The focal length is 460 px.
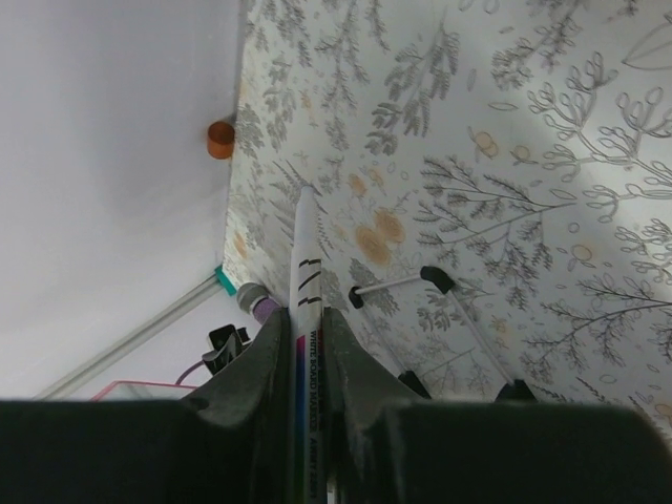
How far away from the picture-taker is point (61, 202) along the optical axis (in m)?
0.396

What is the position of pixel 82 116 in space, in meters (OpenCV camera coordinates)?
(-0.191, -0.103, 0.331)

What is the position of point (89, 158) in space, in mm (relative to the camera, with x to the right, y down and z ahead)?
(-211, -80, 375)

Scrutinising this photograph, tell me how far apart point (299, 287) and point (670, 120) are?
137 millimetres

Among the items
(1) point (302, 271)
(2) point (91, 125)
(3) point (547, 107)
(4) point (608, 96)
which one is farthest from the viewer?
(2) point (91, 125)

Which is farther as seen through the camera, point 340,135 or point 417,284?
point 417,284

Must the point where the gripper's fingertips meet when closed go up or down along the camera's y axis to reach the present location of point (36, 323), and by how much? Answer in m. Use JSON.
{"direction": "down", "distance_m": 0.074}

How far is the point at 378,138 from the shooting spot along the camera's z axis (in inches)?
11.25

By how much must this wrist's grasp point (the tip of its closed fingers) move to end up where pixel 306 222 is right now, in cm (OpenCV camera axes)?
(-0.1, -3.1, 1.3)

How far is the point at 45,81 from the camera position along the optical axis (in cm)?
28.4

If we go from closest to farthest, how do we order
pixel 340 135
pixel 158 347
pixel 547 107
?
pixel 547 107, pixel 340 135, pixel 158 347

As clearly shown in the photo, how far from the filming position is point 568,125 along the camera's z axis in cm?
18.7

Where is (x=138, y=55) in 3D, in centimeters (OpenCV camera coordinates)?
(-14.4, -14.3, 32.1)

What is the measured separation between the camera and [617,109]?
16.9 cm

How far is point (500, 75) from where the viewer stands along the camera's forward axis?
19.7 cm

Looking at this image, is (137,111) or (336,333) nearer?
(336,333)

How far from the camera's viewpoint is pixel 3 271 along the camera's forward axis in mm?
420

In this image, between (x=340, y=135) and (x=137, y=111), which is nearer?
(x=340, y=135)

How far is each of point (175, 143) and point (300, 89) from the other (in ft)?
0.610

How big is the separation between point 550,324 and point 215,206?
19.96 inches

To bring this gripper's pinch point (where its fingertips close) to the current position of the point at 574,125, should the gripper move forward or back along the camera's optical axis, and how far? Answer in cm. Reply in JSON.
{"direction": "forward", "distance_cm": 3.6}

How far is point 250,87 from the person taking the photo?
0.379 meters

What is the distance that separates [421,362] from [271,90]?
274 millimetres

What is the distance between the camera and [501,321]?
29.6 centimetres

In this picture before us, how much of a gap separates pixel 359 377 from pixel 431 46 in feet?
0.599

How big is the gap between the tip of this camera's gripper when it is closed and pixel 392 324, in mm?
290

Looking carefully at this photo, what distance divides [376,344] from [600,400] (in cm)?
25.1
